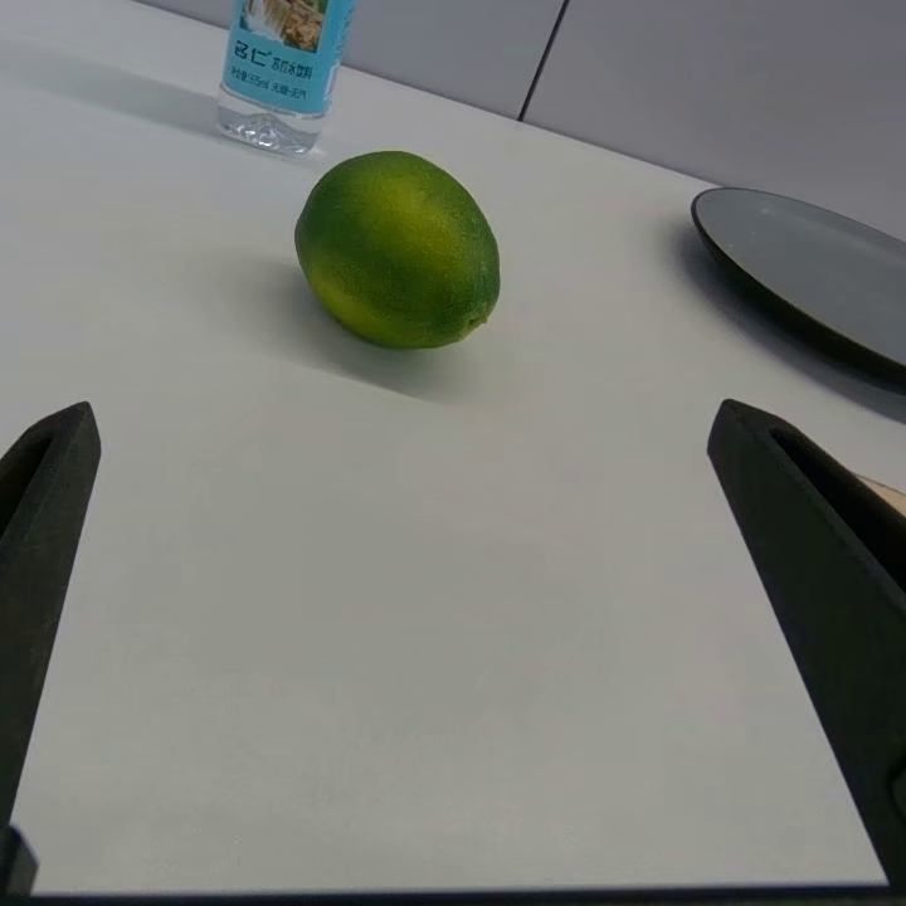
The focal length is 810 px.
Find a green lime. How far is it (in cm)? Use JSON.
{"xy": [395, 237], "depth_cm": 28.1}
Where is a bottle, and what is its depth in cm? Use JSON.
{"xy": [277, 108], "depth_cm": 42.2}
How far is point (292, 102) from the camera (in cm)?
42.0
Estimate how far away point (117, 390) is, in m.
0.261
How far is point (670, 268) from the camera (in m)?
0.462
